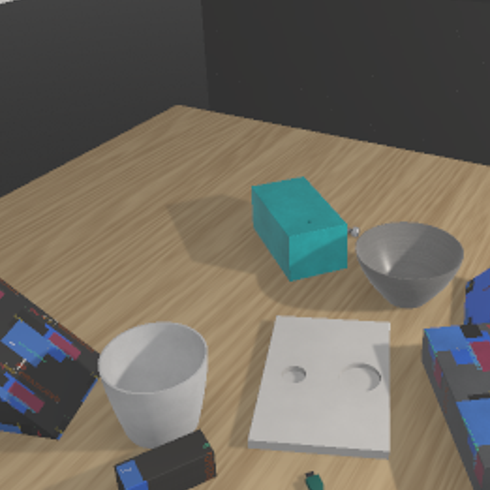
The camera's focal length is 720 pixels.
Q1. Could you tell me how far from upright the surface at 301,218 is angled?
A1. Approx. 90°

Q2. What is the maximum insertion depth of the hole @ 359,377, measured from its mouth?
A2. Approx. 0.7 centimeters

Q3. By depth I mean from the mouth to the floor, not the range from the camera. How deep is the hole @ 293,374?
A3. Approx. 0.7 centimeters

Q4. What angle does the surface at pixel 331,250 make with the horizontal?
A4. Approx. 90°

